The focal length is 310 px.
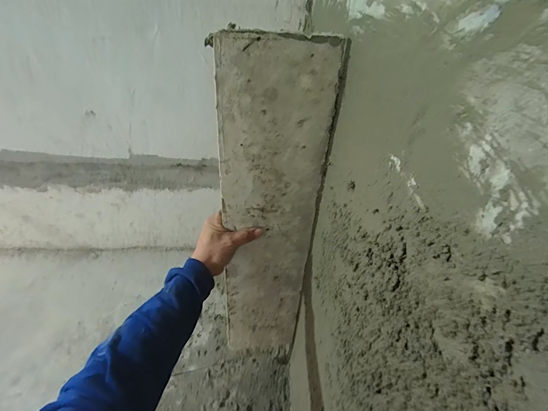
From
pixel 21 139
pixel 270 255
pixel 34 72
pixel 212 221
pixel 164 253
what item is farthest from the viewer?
pixel 164 253

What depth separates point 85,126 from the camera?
2.438 ft

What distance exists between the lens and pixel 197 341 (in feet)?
2.751

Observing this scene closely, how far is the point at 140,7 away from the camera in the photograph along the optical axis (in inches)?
23.22

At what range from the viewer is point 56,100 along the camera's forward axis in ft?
2.321

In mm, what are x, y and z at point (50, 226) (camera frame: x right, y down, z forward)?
(-716, 68, 978)

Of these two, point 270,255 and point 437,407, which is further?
point 270,255

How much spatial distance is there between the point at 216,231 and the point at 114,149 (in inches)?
18.86

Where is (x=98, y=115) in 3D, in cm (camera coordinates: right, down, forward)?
(-42.1, -21.6, 73.1)

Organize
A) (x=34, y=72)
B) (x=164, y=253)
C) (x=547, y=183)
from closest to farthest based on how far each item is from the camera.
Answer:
(x=547, y=183)
(x=34, y=72)
(x=164, y=253)

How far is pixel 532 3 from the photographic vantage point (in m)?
0.132

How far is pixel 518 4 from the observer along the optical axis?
0.139 metres

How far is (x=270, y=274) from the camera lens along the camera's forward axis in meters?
0.596

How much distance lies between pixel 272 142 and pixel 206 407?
2.152ft

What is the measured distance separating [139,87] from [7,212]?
0.599 m

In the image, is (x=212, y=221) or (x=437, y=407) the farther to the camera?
(x=212, y=221)

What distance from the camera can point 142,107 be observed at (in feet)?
2.373

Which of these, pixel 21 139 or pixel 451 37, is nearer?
pixel 451 37

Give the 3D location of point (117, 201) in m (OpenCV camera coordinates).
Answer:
(-0.463, -0.012, 0.904)

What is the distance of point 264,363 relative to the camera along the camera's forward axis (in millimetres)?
801

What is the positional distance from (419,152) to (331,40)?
0.216 meters

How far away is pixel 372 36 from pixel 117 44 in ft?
1.859

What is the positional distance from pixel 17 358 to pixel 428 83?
101.7 cm
